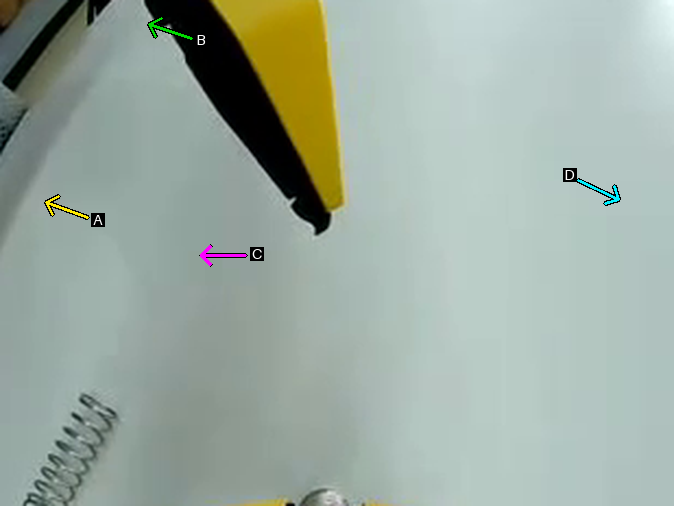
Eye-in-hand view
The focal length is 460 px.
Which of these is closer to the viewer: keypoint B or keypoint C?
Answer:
keypoint C
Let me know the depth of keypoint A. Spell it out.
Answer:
eighteen centimetres
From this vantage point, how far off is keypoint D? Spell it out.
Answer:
nineteen centimetres
